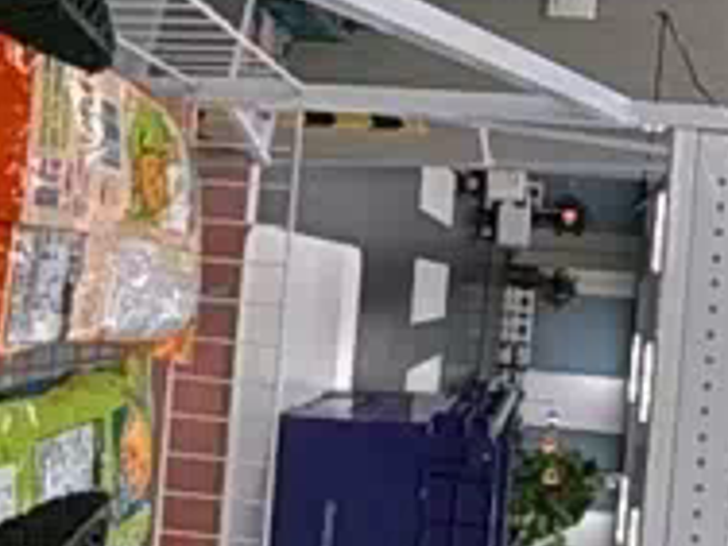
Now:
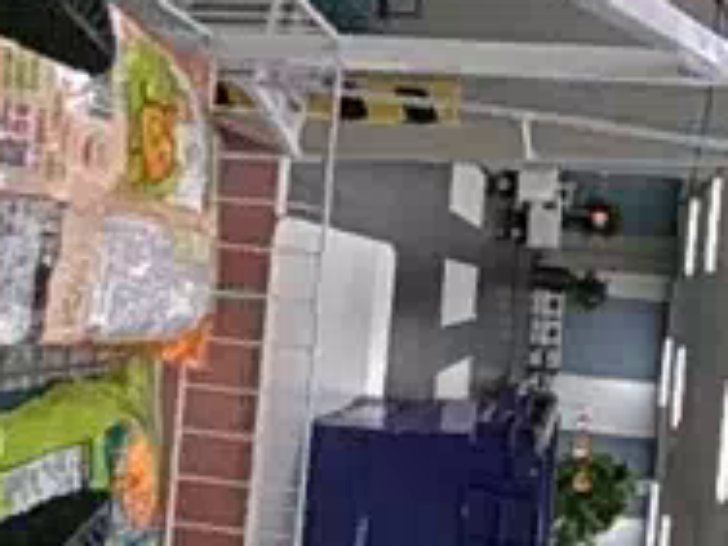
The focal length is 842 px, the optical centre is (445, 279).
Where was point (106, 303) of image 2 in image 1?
[115, 309]
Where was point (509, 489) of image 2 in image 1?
[467, 476]
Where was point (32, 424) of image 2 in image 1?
[58, 405]
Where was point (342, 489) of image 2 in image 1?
[311, 474]
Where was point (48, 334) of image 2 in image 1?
[72, 333]
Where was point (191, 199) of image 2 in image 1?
[179, 223]
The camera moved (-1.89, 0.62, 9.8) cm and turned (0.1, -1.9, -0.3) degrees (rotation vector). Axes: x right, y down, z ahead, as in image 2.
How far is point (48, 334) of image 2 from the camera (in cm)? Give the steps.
Same point in image 1: (72, 333)
Lens distortion: small
Corrected for the turn = (72, 333) rotated by (-0.1, 1.9, 0.3) degrees = (105, 332)
Shift in x = 105 - 48 = 57 px
Pixels from centre = 105 - 445 = -340 px
Depth = (focal length × move right - pixels from centre × move ahead) / shift = (842 × (-1.89) - (-340) × 9.8) / 57 = (-1591.38 - (-3332)) / 57 = 1740.62 / 57 = 30.5 cm
